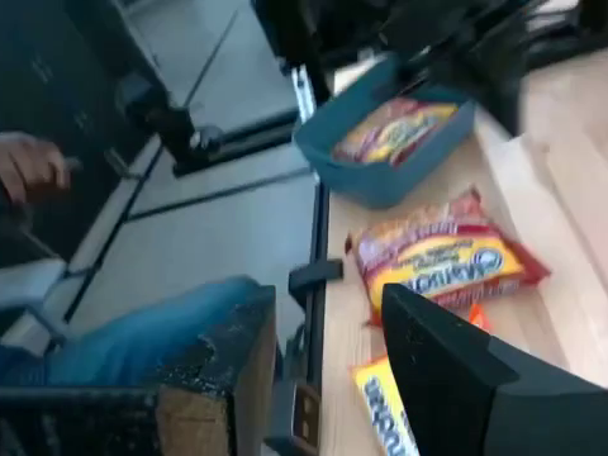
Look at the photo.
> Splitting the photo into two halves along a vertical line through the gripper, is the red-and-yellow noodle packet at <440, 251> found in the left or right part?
Right.
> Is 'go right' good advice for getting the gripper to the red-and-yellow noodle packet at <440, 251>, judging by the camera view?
Yes.
